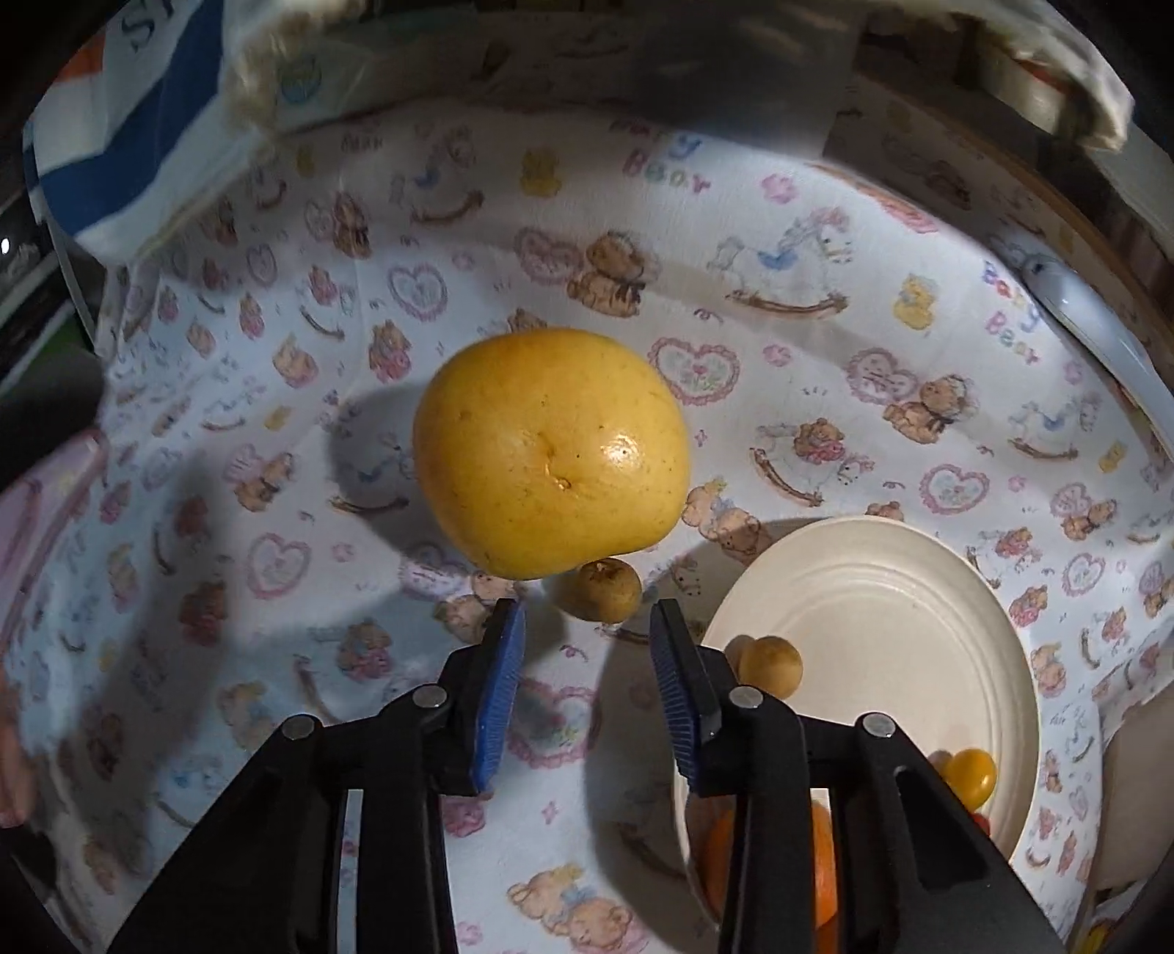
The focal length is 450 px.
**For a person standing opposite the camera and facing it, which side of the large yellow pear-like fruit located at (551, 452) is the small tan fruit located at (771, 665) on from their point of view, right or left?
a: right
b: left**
b

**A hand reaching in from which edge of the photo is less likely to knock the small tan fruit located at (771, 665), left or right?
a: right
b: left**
b

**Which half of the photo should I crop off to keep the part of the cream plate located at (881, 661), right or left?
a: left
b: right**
a

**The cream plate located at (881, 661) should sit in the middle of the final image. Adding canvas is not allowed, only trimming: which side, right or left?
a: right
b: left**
b

